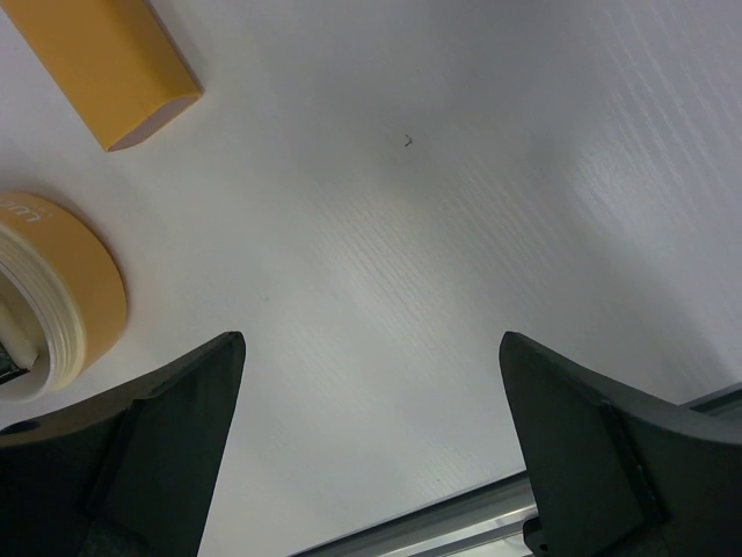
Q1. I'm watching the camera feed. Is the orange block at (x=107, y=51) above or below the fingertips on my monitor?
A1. above

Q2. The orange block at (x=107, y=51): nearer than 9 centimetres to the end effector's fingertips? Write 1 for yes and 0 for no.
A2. 0

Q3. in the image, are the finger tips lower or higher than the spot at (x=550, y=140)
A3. lower

